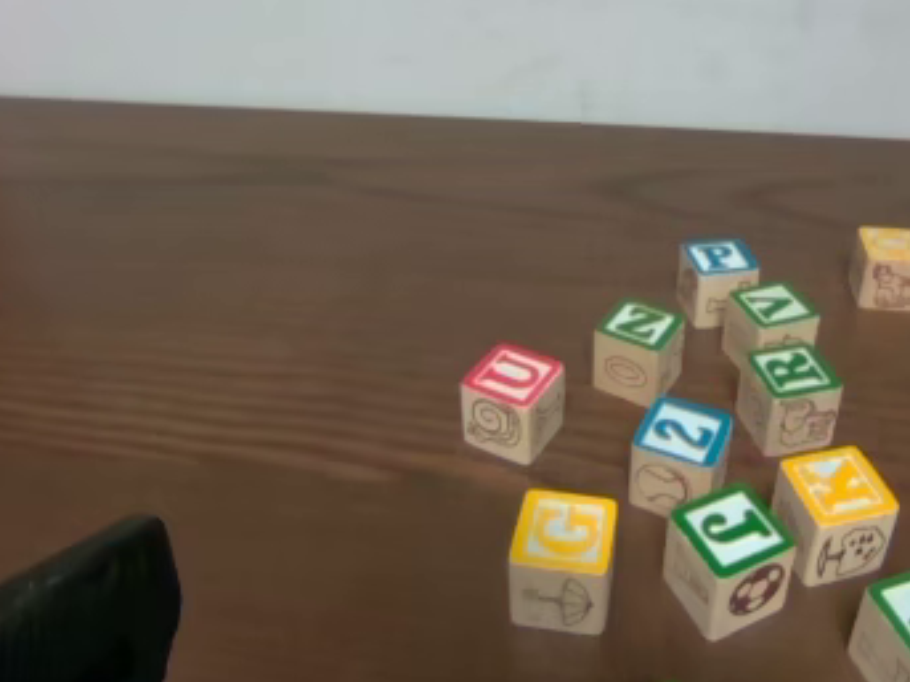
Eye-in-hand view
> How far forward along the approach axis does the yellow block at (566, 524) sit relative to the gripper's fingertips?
Roughly 5.3 inches
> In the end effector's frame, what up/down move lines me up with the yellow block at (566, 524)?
Down by 4.7 inches
